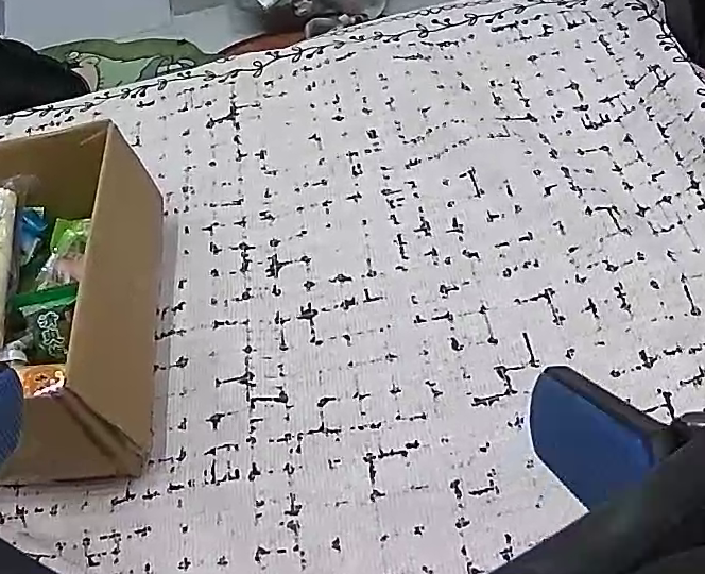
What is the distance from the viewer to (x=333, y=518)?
0.388 meters

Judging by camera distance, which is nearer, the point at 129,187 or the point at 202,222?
the point at 129,187

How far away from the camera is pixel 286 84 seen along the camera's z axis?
612mm

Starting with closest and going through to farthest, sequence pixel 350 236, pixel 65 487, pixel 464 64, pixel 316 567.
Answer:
pixel 316 567
pixel 65 487
pixel 350 236
pixel 464 64

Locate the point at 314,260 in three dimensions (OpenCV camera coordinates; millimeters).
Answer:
(-24, -16, 504)

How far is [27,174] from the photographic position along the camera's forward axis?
490mm

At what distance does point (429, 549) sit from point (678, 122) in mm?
318

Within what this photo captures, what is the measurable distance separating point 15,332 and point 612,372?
349mm

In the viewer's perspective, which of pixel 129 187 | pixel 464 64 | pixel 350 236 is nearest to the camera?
pixel 129 187

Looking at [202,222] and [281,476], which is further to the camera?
[202,222]

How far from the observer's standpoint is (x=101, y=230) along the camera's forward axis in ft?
1.370

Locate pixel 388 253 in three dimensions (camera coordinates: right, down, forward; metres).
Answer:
(0.022, -0.021, 0.500)

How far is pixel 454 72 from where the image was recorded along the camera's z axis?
590 millimetres

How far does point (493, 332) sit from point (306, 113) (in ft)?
0.775

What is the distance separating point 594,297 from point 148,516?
0.903 feet

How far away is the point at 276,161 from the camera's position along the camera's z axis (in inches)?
22.22

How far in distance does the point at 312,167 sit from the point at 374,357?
0.165 meters

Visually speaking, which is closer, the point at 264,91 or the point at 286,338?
the point at 286,338

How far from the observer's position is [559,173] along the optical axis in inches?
19.80

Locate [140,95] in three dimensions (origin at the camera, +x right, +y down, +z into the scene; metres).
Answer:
(-0.175, -0.157, 0.628)

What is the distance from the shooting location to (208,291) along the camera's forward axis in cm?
49.8

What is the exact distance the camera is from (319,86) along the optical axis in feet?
1.988

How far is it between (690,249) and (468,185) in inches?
6.02
